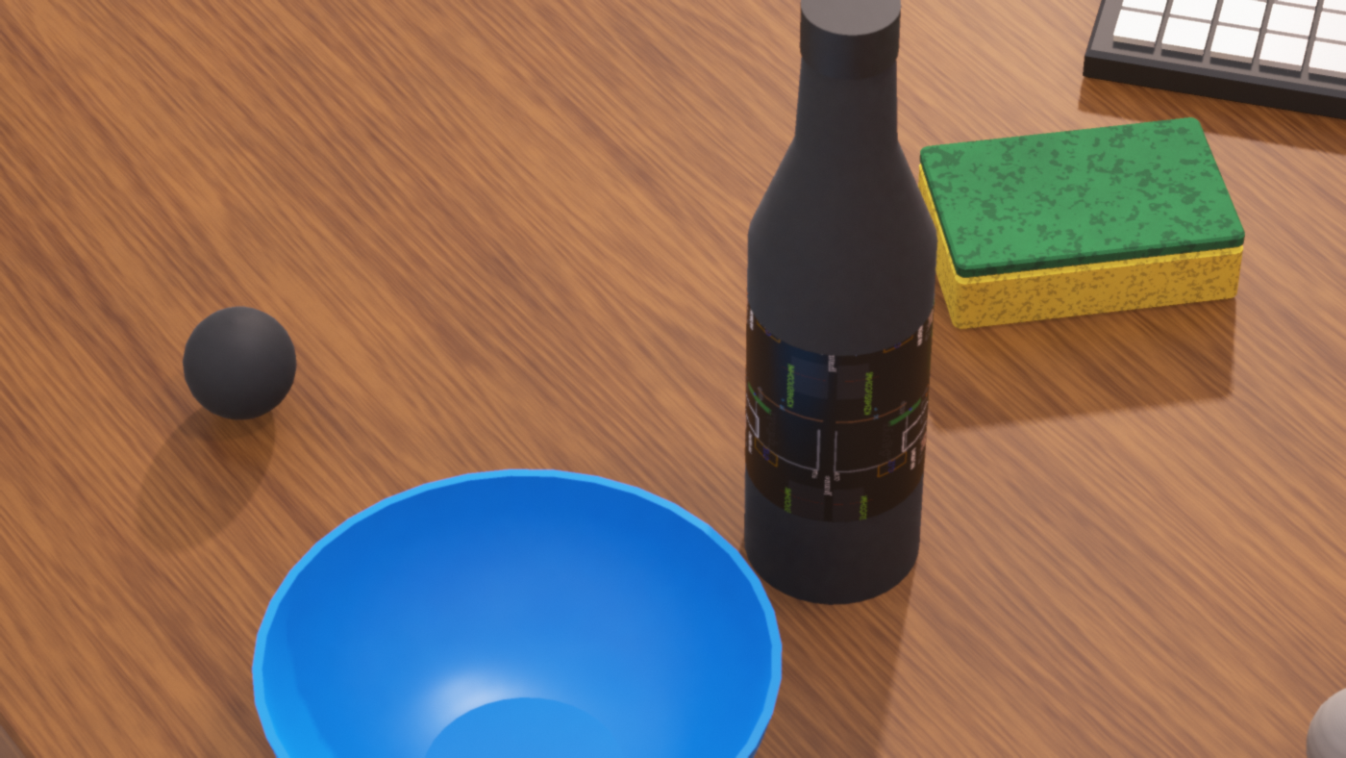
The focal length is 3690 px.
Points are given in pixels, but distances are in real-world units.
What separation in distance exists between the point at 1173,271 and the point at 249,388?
0.33 metres

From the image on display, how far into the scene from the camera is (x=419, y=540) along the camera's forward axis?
1.20 m

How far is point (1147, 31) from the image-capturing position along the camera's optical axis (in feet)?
4.70

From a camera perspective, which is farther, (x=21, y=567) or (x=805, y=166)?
(x=21, y=567)

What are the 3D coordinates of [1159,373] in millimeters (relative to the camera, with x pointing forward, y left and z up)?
(1318, -174, 2)

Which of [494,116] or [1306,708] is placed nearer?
[1306,708]

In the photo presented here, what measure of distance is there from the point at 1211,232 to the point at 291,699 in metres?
0.39

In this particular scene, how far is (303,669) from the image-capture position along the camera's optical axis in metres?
1.17

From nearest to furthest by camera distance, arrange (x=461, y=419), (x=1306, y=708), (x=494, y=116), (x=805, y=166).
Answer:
(x=805, y=166) < (x=1306, y=708) < (x=461, y=419) < (x=494, y=116)

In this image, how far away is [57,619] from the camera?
4.050 feet

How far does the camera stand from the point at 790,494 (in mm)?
1207

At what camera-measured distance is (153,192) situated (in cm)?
139.2

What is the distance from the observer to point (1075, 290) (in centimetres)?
132.8

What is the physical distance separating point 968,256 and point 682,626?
0.666ft

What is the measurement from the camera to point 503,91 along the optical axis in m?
1.44

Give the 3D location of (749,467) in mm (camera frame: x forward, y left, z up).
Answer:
(1222, -25, -29)

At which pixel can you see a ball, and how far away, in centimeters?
(239, 363), 127.6 centimeters

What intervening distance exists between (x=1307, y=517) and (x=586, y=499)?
10.04 inches
